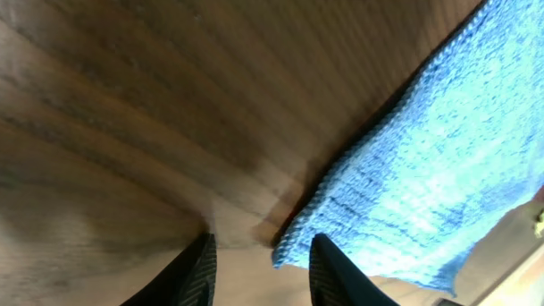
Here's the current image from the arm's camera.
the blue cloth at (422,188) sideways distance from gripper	right 85mm
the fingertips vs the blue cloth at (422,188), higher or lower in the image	lower
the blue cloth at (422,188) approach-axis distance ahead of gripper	56mm
